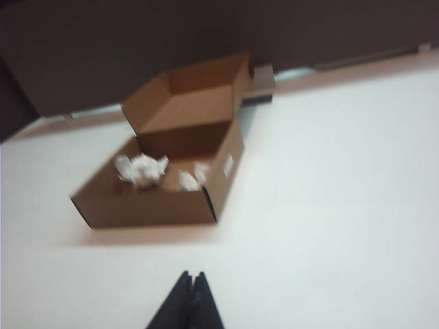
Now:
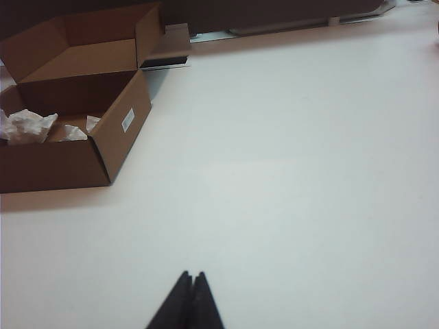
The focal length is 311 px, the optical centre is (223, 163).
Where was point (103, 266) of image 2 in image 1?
[220, 300]
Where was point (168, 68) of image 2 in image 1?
[256, 107]
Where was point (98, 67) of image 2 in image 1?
[199, 116]
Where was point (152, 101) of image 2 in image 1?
[245, 142]
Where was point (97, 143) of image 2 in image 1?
[209, 194]
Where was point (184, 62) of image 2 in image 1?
[270, 100]
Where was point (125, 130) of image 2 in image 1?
[226, 175]
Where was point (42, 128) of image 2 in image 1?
[160, 174]
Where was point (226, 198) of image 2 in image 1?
[322, 243]
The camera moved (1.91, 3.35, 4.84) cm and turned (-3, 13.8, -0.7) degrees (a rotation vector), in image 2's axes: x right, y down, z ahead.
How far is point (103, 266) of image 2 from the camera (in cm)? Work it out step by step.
Match in image 1: (220, 300)
Lens distortion: small
With the camera's turn undone = (220, 300) rotated by (3, -13.8, 0.7) degrees = (143, 284)
Shift in x = 143 - 103 = 40 px
Pixels from centre = 143 - 223 = -80 px
Depth = (focal length * move right - pixels from centre * move ahead) / shift = (311 * 1.91 - (-80) * 4.84) / 40 = (594.01 - (-387.2)) / 40 = 981.21 / 40 = 24.5 cm
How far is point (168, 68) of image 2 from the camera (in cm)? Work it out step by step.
Match in image 1: (256, 107)
Lens distortion: small
With the camera's turn undone = (256, 107) rotated by (3, -13.8, 0.7) degrees = (181, 90)
Shift in y = 90 - 68 = 22 px
Pixels from centre = 90 - 163 = -73 px
Depth = (focal length * move down - pixels from centre * move ahead) / shift = (311 * 3.35 - (-73) * 4.84) / 22 = (1041.85 - (-353.32)) / 22 = 1395.17 / 22 = 63.4 cm
